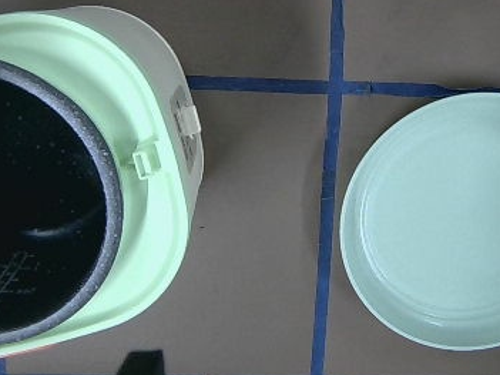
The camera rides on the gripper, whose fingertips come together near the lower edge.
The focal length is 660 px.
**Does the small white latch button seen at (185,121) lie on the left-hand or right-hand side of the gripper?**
left

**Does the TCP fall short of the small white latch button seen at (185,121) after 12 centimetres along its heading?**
yes

